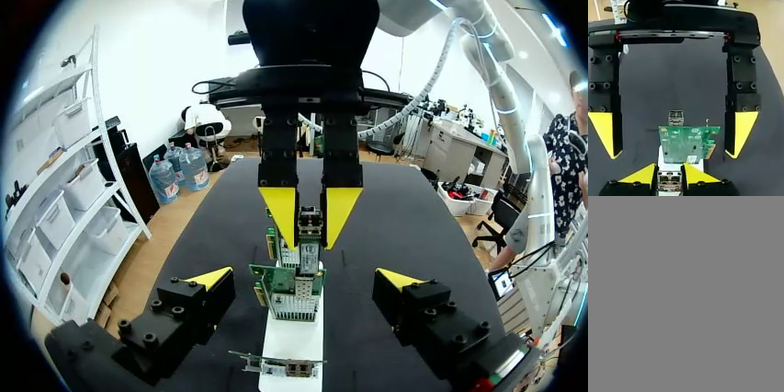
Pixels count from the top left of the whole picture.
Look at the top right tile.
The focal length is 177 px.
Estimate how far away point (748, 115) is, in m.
0.121
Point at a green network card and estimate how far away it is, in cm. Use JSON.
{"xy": [689, 142], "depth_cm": 21.0}
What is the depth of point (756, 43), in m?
0.119
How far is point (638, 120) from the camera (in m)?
0.357
